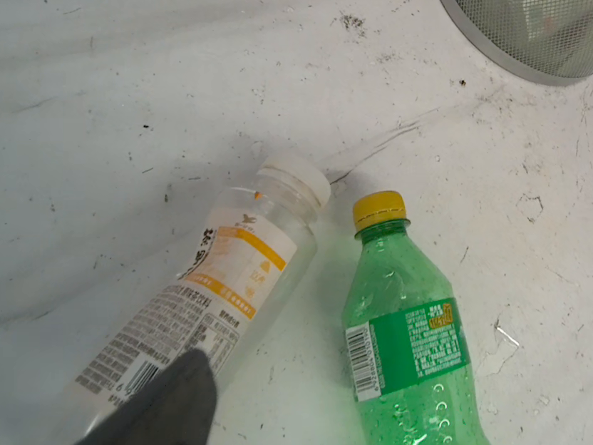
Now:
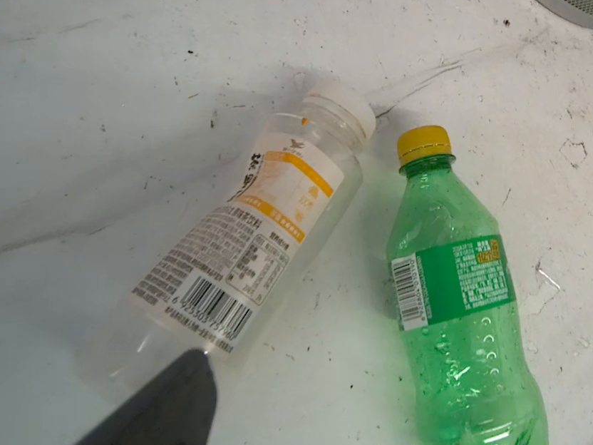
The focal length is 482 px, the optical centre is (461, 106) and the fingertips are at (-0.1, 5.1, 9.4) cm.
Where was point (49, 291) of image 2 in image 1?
out of view
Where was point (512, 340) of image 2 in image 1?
[466, 405]
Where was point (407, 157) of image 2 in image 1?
[362, 223]
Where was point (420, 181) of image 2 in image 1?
[375, 246]
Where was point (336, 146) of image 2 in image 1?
[288, 218]
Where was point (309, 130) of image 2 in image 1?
[262, 204]
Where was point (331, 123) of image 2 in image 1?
[285, 194]
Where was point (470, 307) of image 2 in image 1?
[423, 375]
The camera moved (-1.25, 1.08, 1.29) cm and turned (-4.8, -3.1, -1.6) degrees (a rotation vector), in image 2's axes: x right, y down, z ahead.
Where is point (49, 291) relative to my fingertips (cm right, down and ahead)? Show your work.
Match in image 1: out of view, so can't triangulate
Depth by eye ≈ 20.6 cm
Right of the camera ≈ -17.6 cm
Down from the camera ≈ 7.4 cm
From the fingertips = (right, down, depth) − fingertips = (-17.6, 7.4, 20.6) − (-0.1, 5.1, 9.4) = (-17.5, 2.3, 11.2) cm
Would the fingertips close on that exact spot? no
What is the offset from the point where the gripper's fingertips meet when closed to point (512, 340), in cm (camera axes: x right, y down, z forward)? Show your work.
Match in image 1: (466, 405)
Lens distortion: small
Without the rotation = (466, 405) rotated by (4.8, 3.1, 1.6) degrees = (484, 352)
Shift in x = 484 − 512 = -28 px
Pixels from centre = 484 − 461 = 23 px
Depth = (focal length × move right − pixels from centre × move ahead) / shift = (482 × (-1.25) − 23 × 1.29) / (-28) = (-602.5 − 29.67) / (-28) = -632.17 / (-28) = 22.6 cm
Right of the camera ≈ 2.4 cm
Down from the camera ≈ 10.3 cm
From the fingertips = (right, down, depth) − fingertips = (2.4, 10.3, 22.6) − (-0.1, 5.1, 9.4) = (2.5, 5.2, 13.2) cm
Would the fingertips close on that exact spot? no
